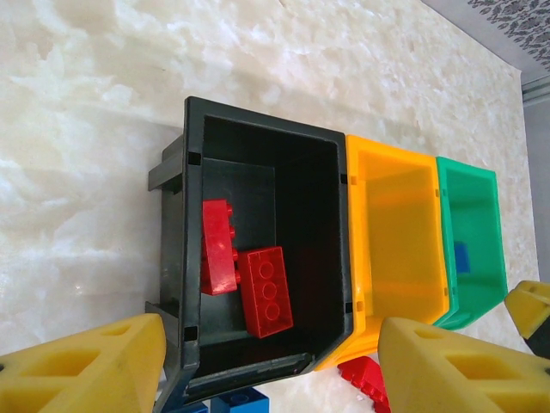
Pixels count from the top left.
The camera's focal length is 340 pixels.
Which way should you move, and how far in each direction, so you point directly at the blue brick seen at [247, 400]? In cm, please. Return JSON. Count right and up as positive.
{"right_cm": -2, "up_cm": -15}

In which direction and by how much should the end effector translate sideways to align with the green bin seen at [470, 214]? In cm, please. Return JSON. Use signs: + is right.
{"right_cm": 23}

How far is the green bin seen at [470, 214] beyond where the jaws currently end, along the gripper axis? In cm, please. Return JSON.
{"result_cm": 28}

How much does the wrist need to advance for the fingertips to be even with the black plastic bin seen at [278, 169]? In cm, please. Return JSON.
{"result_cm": 21}

Give the horizontal offset in the image from the fingertips to the orange-yellow bin seen at [396, 243]. In cm, please. Return JSON. Use signs: + is right.
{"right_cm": 12}

find the forward offset of the blue brick seen at [247, 400] from the fingertips along the tool axis
In cm, please. Return JSON.
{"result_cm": 8}

How much reach is still needed along the approach axis to get level with the orange-yellow bin seen at [396, 243]? In cm, please. Return JSON.
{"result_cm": 22}

